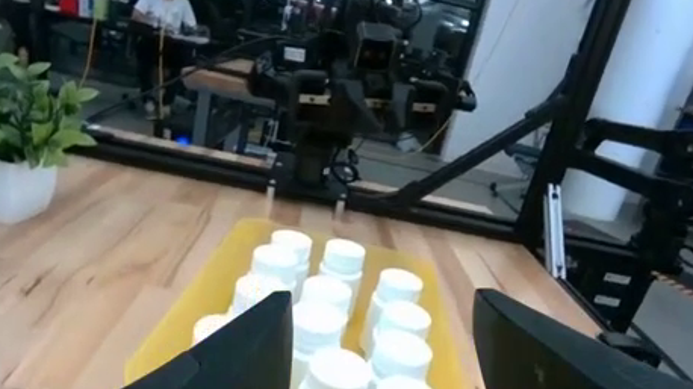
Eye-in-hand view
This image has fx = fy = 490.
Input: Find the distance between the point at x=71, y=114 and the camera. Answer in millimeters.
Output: 484
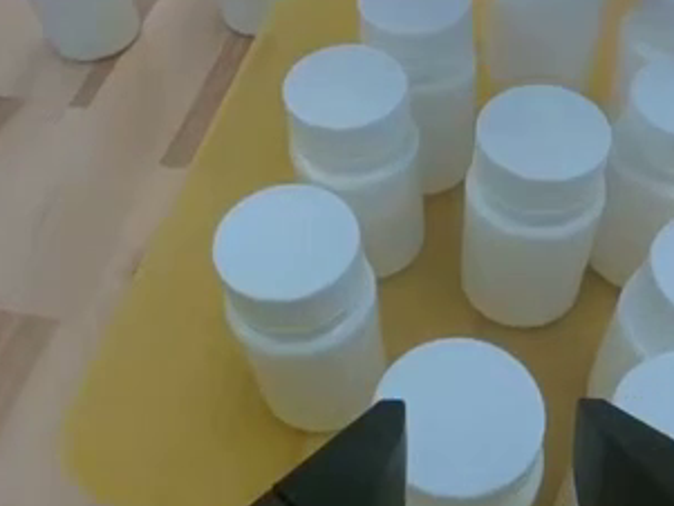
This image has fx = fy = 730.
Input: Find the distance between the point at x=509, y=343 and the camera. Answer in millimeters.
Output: 231
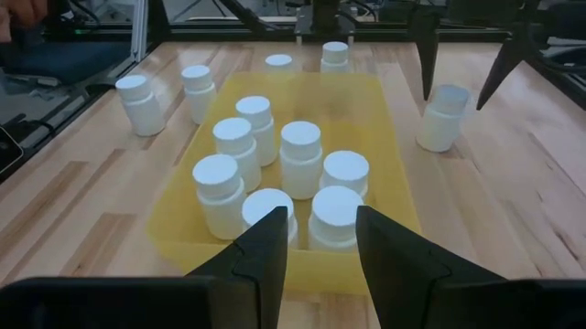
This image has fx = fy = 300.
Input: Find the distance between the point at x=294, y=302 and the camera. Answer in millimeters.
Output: 227
